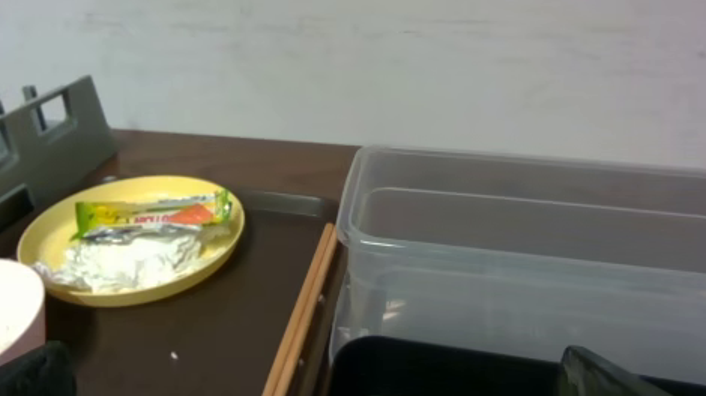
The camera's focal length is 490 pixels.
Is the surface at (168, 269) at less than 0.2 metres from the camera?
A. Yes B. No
B.
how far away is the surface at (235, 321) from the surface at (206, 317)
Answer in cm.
2.1 centimetres.
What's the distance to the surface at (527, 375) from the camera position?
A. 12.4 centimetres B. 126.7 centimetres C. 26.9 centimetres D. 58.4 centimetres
C.
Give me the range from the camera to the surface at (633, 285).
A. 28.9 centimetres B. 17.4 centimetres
A.
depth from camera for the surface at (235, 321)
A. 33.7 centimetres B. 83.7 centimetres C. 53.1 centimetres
A.
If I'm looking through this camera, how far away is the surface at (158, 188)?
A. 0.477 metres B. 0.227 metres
A.
